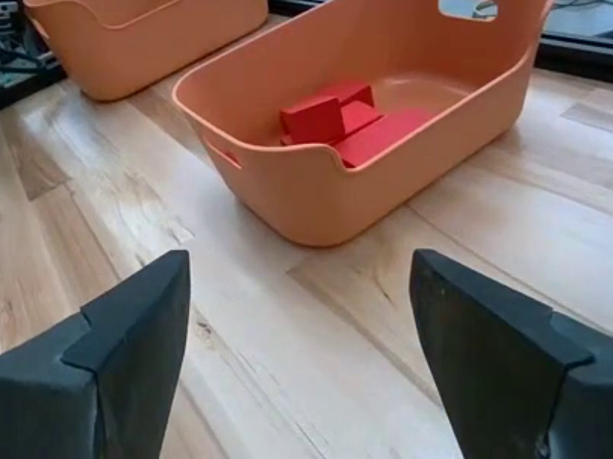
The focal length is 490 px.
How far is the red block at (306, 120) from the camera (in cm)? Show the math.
Actual size: about 3.7 cm
Opposite edges: (282, 122), (341, 118)
Apparent size = sqrt((341 - 282)^2 + (122 - 118)^2) = 59 px
Depth = focal length * actual size / apparent size = 490 * 3.7 / 59 = 30.7 cm
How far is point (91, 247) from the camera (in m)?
0.34
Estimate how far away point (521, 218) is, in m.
0.25
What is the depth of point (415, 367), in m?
0.21
